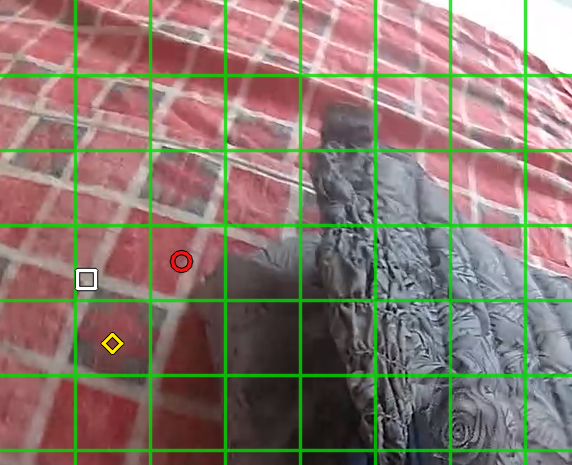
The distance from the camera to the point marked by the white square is 0.235 m.
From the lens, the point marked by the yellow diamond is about 0.220 m away.
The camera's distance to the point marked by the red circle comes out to 0.255 m.
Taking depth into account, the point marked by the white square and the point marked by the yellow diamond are 0.038 m apart.
